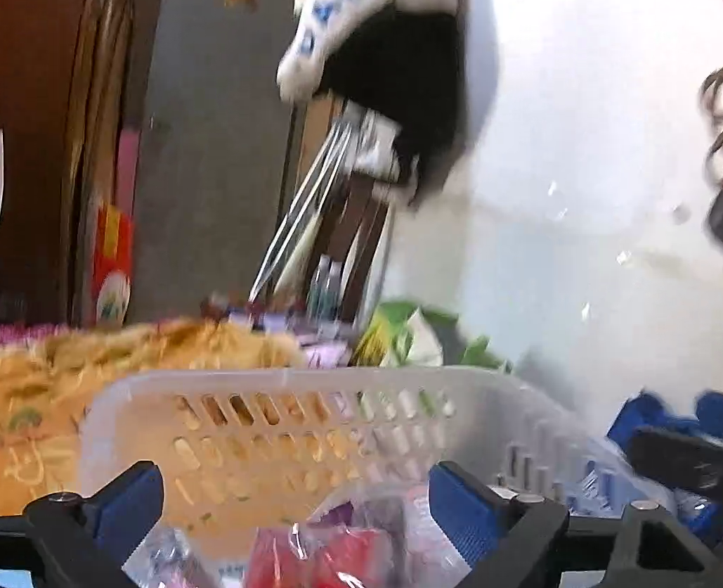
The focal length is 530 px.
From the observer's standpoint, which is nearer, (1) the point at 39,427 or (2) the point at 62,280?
(1) the point at 39,427

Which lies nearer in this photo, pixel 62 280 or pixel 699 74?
pixel 699 74

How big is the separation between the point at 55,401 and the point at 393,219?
110.6 centimetres

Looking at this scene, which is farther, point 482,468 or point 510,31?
point 510,31

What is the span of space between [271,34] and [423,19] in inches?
57.59

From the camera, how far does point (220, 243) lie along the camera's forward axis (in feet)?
8.588

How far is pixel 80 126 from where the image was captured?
81.48 inches

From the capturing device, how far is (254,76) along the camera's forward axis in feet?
8.040

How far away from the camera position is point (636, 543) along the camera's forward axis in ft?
0.249

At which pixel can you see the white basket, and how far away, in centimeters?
(296, 376), 30.9 centimeters

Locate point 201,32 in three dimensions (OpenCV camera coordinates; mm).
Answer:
(-739, -1313, 2264)

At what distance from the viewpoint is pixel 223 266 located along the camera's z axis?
8.699 feet

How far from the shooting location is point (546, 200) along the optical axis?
40.52 inches

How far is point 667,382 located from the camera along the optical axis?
73.7cm

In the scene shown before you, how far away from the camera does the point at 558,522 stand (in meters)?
0.091

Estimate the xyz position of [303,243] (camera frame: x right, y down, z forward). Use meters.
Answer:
(-0.200, -0.178, 1.835)

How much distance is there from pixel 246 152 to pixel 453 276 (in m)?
1.627

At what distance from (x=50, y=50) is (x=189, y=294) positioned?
141.9 cm
